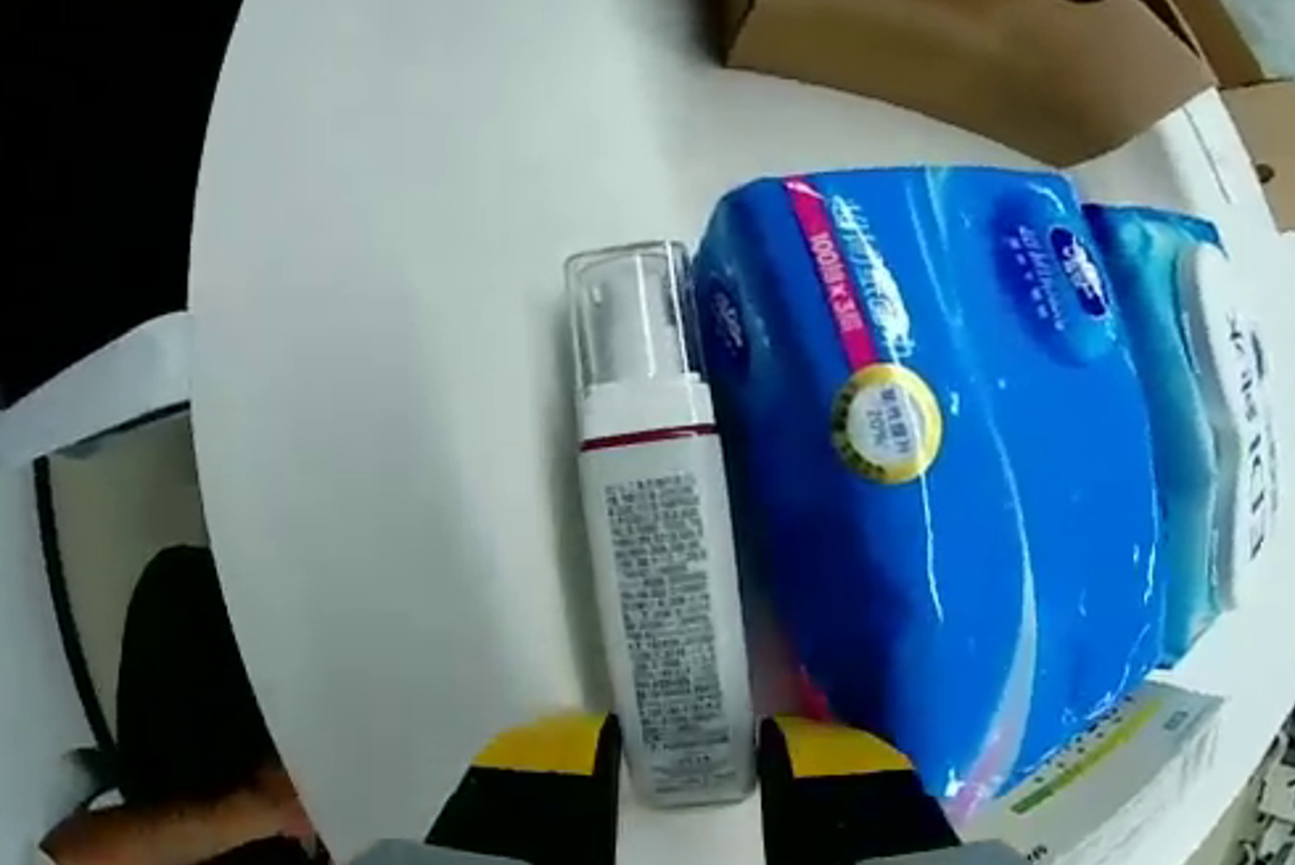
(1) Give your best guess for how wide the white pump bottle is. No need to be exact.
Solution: 3 centimeters
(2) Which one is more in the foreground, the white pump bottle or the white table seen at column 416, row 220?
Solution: the white pump bottle
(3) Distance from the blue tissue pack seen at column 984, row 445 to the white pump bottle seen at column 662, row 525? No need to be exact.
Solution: 6 centimeters
